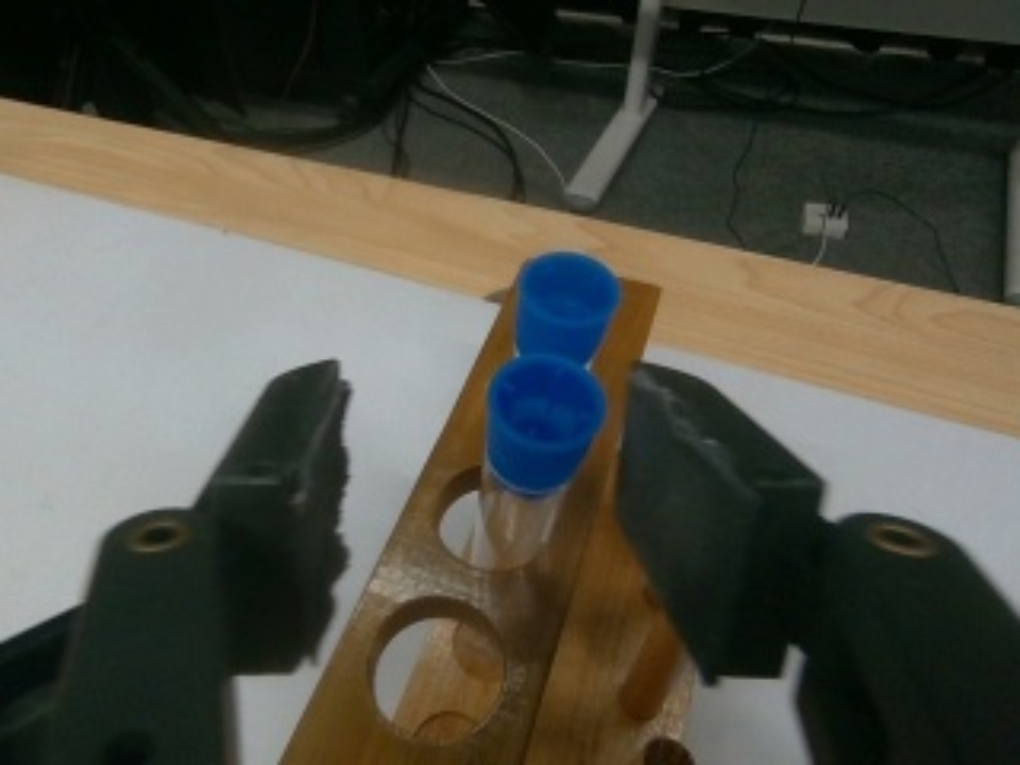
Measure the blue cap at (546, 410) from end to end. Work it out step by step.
Real size ≈ 2.0 cm
Opposite edges: (546, 355), (546, 492)
Size in pixels = 492 - 355 = 137 px
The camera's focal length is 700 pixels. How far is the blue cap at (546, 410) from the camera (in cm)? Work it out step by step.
Distance from the camera = focal length × real size / size in pixels = 700 × 2.0 / 137 = 10.2 cm
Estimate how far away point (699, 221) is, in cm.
132.4
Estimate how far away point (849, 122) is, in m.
1.504
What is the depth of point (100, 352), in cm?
29.3
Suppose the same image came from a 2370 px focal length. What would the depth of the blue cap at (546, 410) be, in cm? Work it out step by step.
Distance from the camera = focal length × real size / size in pixels = 2370 × 2.0 / 137 = 34.6 cm
